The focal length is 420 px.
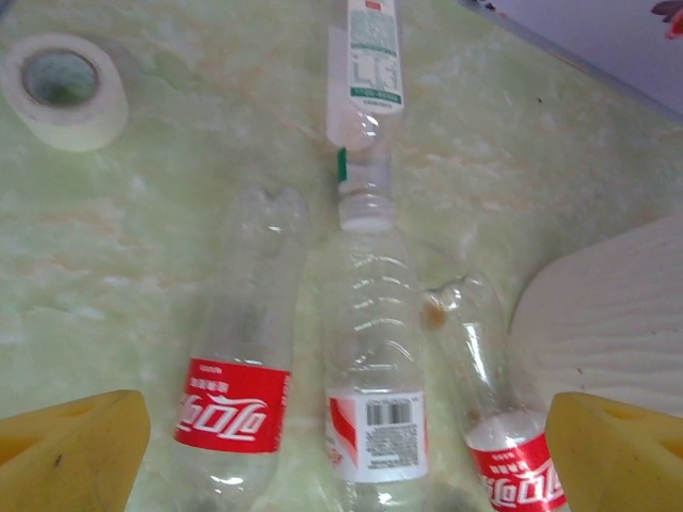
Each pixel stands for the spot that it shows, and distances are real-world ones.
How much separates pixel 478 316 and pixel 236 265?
18.4 cm

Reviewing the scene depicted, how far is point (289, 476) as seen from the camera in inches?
11.09

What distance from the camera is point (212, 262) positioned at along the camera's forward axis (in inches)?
11.78

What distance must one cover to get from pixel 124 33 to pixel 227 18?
82mm

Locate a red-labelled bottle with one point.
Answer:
(237, 363)

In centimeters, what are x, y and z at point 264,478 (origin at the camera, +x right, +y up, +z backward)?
(-4.3, -12.4, -23.2)

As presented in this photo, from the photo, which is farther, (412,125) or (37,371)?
(412,125)

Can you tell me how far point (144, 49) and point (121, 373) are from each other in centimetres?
24.1

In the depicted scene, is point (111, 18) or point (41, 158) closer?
point (41, 158)

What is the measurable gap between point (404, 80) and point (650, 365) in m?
0.296

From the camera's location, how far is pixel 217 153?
319 mm

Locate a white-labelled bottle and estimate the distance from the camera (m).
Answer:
[374,363], 0.257 m

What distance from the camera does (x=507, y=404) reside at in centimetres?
31.8

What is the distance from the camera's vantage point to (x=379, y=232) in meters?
0.292

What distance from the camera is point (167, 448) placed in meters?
0.264

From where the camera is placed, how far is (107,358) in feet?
0.873

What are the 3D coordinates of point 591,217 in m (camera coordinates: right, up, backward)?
(0.251, 0.039, -0.418)

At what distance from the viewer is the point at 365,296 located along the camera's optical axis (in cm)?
26.7

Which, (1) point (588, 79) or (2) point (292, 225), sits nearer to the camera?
(2) point (292, 225)
